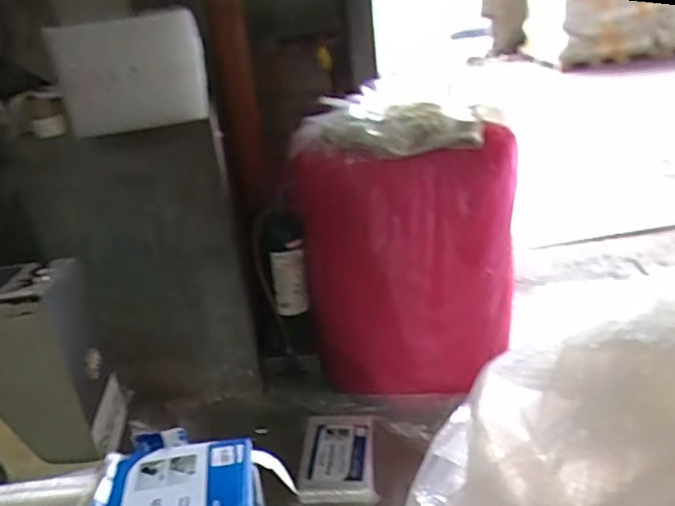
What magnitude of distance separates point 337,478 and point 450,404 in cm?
44.5

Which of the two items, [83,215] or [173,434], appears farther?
[83,215]

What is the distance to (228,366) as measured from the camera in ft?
6.522

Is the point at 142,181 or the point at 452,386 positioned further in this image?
the point at 452,386

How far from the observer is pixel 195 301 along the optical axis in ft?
6.179

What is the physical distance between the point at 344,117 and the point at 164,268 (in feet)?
2.235

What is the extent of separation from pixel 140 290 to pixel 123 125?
0.516 meters

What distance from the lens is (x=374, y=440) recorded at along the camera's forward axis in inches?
68.45

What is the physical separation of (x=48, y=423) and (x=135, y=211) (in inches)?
25.88

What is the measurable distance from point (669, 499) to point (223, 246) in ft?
4.697

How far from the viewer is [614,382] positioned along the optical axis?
1.960 feet

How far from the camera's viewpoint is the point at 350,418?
1.833 m

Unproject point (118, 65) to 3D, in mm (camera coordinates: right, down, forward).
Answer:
(-493, -423, 1398)

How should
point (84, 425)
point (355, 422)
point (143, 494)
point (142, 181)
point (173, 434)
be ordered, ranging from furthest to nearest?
point (355, 422) → point (142, 181) → point (84, 425) → point (173, 434) → point (143, 494)

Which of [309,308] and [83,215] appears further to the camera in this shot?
[309,308]

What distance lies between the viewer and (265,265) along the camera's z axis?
1.918 m

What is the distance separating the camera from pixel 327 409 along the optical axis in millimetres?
1957

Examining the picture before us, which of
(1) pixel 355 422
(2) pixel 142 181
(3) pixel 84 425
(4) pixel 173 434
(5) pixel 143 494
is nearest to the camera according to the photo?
(5) pixel 143 494

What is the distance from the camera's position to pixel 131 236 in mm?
1728

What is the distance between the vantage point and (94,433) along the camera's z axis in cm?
127.0

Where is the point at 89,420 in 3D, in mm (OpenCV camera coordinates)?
(-512, 346, 1248)

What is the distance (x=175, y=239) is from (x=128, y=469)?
1.105m

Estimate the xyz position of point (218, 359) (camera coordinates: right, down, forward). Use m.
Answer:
(-0.385, 0.344, 1.979)
